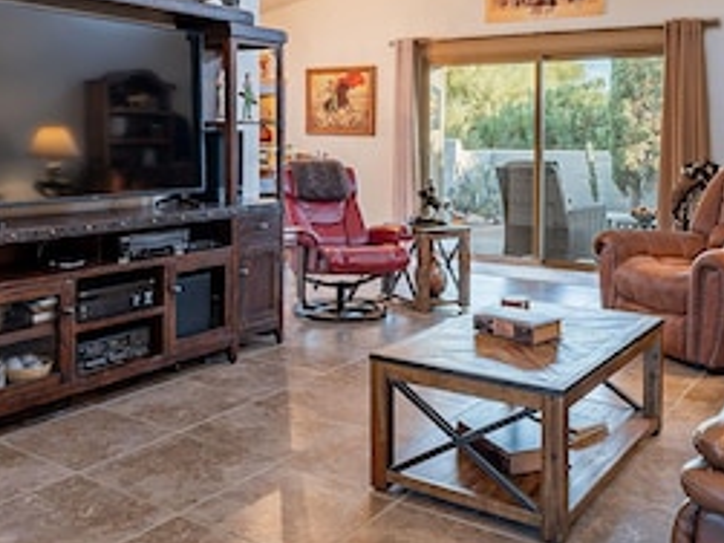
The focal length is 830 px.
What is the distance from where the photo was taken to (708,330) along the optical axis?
4.27 m

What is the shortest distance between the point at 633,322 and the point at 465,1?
4.80 m

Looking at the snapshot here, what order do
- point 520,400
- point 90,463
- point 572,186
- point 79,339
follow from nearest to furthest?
1. point 520,400
2. point 90,463
3. point 79,339
4. point 572,186

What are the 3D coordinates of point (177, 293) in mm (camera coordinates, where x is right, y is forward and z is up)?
(-896, 3949, -89)

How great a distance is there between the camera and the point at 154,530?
2548 mm

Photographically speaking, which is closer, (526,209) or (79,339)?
(79,339)

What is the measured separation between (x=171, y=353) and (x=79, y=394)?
18.4 inches

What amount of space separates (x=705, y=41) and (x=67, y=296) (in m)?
5.27

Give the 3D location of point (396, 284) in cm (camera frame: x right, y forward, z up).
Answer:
(23, 612, -6)

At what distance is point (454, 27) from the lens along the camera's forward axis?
7456 mm

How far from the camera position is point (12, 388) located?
10.6ft

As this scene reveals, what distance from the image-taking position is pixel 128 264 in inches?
142

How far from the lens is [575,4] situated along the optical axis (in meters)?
6.89

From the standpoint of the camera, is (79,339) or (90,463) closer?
(90,463)

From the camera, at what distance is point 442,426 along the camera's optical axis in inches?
115

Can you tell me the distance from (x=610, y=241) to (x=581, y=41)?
285 cm

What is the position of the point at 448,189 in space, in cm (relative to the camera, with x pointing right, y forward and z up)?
(80, 793, 82)

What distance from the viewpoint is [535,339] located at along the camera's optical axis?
294cm

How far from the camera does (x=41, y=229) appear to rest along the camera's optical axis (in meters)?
3.24

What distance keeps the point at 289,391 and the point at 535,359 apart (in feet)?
4.77

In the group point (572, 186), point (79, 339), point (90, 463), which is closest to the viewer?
point (90, 463)

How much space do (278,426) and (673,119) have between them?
452cm

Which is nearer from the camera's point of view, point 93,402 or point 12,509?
point 12,509
